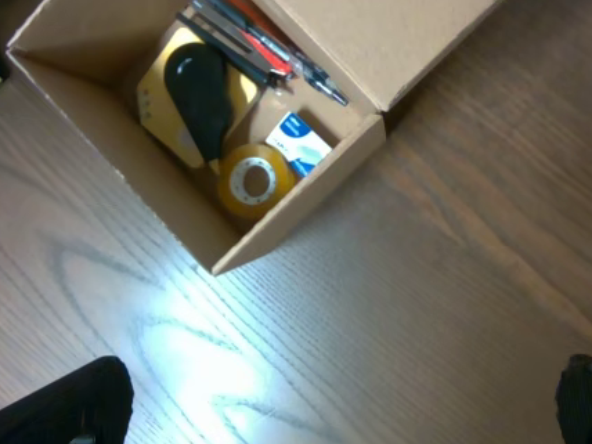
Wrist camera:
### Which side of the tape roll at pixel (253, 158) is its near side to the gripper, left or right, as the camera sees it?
Right.

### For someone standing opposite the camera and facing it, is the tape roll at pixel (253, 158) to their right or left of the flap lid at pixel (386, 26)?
Right.

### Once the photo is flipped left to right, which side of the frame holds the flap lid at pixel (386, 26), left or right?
Left.

